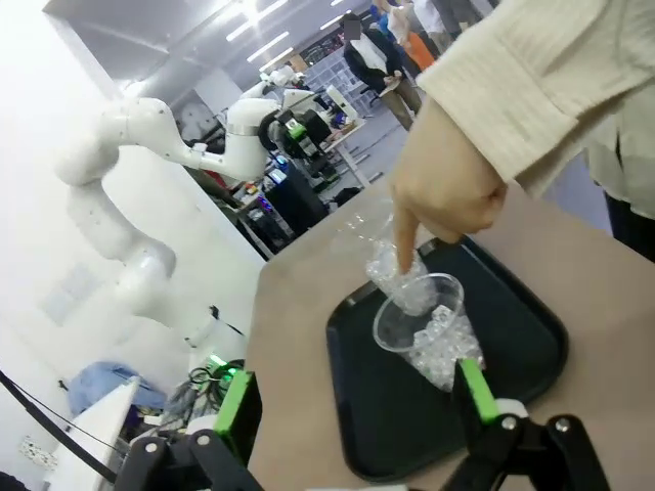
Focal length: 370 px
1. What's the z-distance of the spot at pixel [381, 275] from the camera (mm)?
About 439 millimetres.
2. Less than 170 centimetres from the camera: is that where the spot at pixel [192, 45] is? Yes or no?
No.
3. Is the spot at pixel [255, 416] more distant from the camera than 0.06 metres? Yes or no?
Yes.
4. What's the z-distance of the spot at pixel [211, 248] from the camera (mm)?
It's 1845 millimetres away.
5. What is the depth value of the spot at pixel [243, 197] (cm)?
The spot at pixel [243, 197] sits about 294 centimetres away.
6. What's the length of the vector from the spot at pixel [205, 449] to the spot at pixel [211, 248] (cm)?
I get 185 centimetres.
